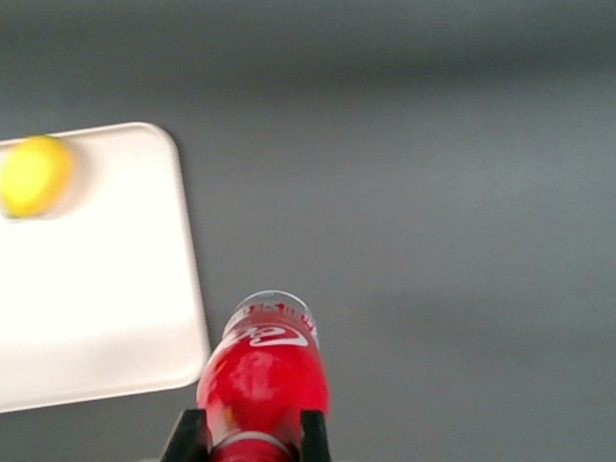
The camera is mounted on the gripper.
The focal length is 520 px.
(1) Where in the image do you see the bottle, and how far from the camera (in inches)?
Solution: (260, 436), 5.3 inches
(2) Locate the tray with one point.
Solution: (44, 327)
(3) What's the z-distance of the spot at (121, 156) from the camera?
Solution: 19.6 inches
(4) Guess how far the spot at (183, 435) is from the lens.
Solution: 5.1 inches
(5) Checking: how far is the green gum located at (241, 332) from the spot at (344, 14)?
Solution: not found
